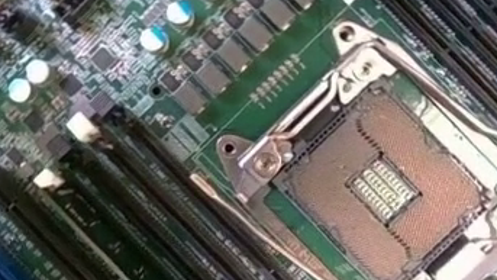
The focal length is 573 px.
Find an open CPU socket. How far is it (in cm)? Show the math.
Pixel: (390, 175)
Endpoints: (338, 245), (458, 101)
Size in the image = √((458 - 338)² + (245 - 101)²) = 187 px
True size ≈ 6.3 cm
Distance = focal length · true size / size in the image = 573 · 6.3 / 187 = 19.3 cm
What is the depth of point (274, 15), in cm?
19.1
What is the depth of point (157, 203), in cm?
19.7
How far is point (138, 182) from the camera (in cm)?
19.7
